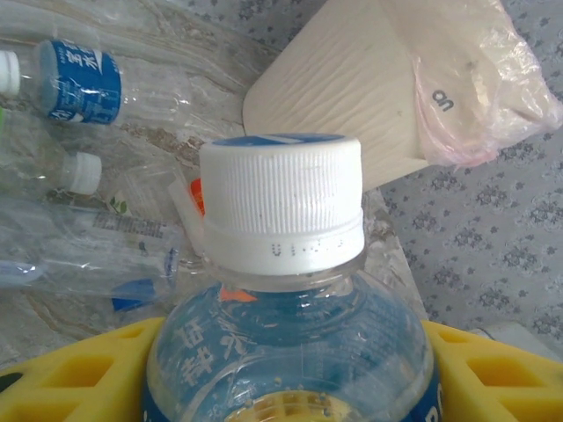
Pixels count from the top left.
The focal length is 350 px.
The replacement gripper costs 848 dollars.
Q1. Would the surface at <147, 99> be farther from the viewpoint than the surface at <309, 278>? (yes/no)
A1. yes

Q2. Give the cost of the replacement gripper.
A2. 848 dollars

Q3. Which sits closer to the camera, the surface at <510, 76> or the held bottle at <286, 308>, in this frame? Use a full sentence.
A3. Depth-wise, of the surface at <510, 76> and the held bottle at <286, 308>, the nearer is the held bottle at <286, 308>.

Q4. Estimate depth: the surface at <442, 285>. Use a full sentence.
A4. In this image, the depth of the surface at <442, 285> is roughly 671 mm.

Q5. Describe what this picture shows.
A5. A yellow gripper holds a clear plastic bottle with a white cap and blue label, with more plastic bottles and a pale ribbed bin holding a plastic bag behind it.

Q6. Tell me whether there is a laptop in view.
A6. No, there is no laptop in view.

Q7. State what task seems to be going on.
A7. Picking up plastic bottles

